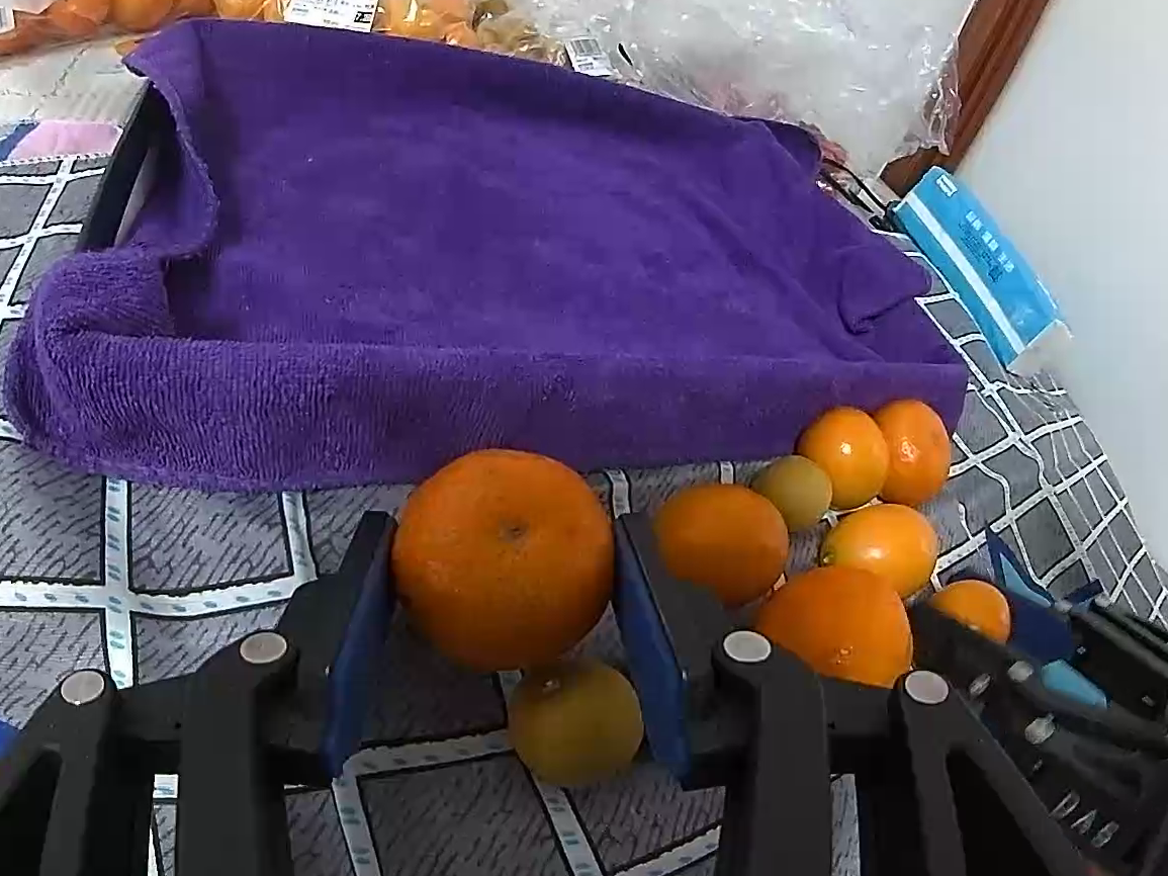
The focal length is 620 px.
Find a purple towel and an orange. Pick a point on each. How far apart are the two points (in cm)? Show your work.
Purple towel: pixel (391, 256), depth ≈ 19.6 cm
Orange: pixel (504, 543), depth ≈ 10.0 cm
Difference in the image plane ≈ 7.5 cm
Depth difference = 19.6 - 10.0 = 9.6 cm
Total distance = √(difference in the image plane² + depth difference²) = √(7.5² + 9.6²) = 12.2 cm
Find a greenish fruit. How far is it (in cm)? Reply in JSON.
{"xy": [576, 712], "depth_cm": 10.0}
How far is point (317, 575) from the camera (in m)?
0.120
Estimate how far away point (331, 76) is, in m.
0.248
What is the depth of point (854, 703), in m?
0.065
